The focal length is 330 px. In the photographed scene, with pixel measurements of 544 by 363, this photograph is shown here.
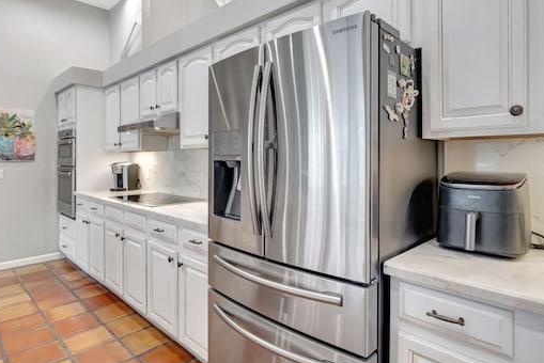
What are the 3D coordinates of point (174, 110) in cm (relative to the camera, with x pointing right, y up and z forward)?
(-82, 60, 280)

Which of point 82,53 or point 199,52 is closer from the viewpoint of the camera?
point 199,52

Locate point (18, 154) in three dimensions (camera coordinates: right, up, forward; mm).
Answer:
(-2988, 327, 3961)

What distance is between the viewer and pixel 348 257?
1167 mm

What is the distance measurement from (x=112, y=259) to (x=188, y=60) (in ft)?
5.96

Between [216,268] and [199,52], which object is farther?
[199,52]

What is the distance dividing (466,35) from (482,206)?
0.65 meters

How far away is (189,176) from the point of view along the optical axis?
3279 mm

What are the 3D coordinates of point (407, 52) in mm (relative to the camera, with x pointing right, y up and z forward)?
(544, 517, 1303)

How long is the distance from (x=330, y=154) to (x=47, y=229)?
170 inches

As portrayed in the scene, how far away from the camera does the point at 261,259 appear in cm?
147

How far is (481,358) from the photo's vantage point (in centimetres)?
100

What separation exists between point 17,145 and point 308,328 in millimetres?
4222

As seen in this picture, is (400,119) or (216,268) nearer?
(400,119)

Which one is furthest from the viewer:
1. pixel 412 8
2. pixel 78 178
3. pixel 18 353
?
pixel 78 178

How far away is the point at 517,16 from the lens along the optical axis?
1126mm

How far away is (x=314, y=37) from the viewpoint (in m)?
1.22

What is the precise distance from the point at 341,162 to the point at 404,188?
0.33 meters

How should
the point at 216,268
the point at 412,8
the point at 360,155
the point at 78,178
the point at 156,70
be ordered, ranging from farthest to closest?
the point at 78,178
the point at 156,70
the point at 216,268
the point at 412,8
the point at 360,155

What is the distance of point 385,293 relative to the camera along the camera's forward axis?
1218 millimetres

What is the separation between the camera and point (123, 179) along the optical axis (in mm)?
3851

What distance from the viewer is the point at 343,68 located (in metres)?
1.15

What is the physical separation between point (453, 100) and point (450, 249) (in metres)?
0.59
